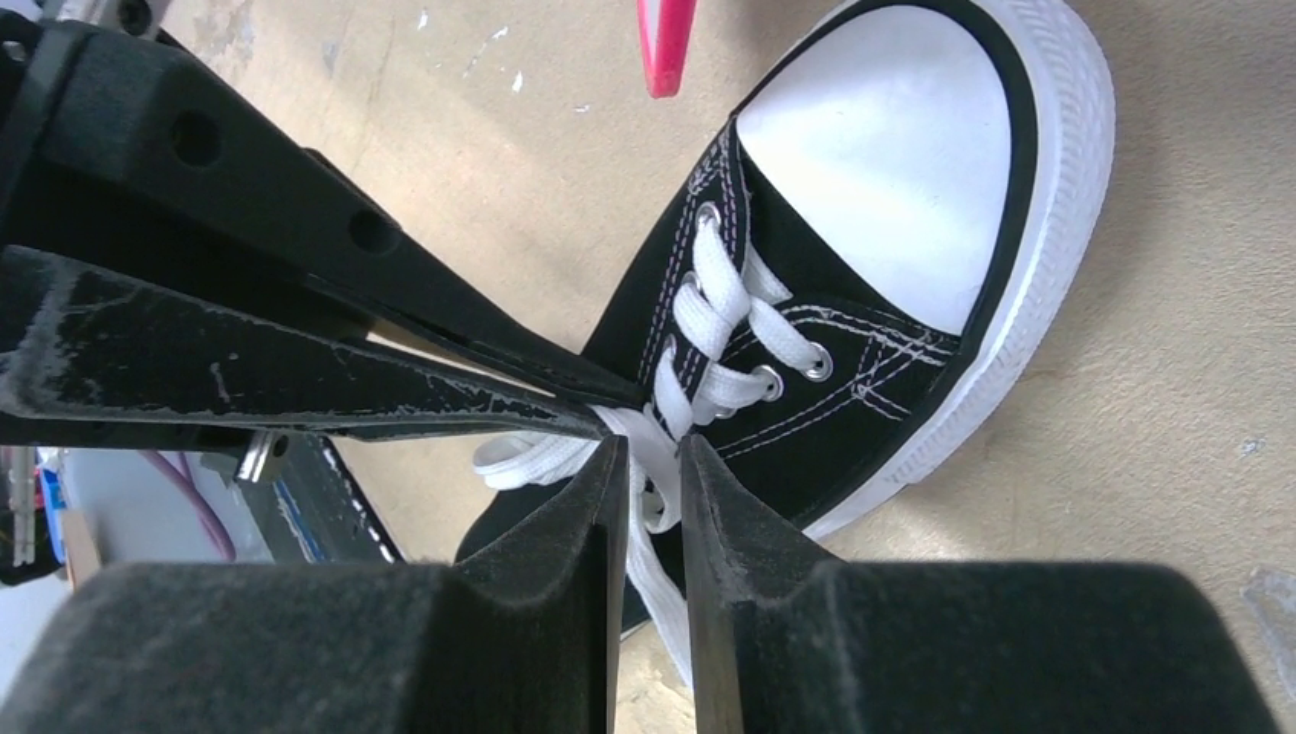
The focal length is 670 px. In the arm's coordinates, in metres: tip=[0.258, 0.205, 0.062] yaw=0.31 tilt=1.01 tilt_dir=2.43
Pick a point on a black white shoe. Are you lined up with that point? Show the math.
Black white shoe: pixel (839, 297)
Spot straight below the gripper: (724, 429)
Offset right in the image: about 0.035 m
Offset up in the image: about 0.033 m
Image right, in the arm's axes = (cos(yaw), sin(yaw)) = (cos(0.31), sin(0.31)) = (0.952, 0.305)
Image up, in the arm's axes = (-sin(yaw), cos(yaw)) = (-0.305, 0.952)
Move = offset right * image right + offset up * image up = 0.035 * (0.952, 0.305) + 0.033 * (-0.305, 0.952) = (0.023, 0.042) m
Goal = tip + move = (0.258, 0.205) + (0.023, 0.042) = (0.281, 0.247) m
Length of the move = sqrt(0.023^2 + 0.042^2) = 0.048 m
Lined up (within 0.02 m)? 0.048 >= 0.02, so no
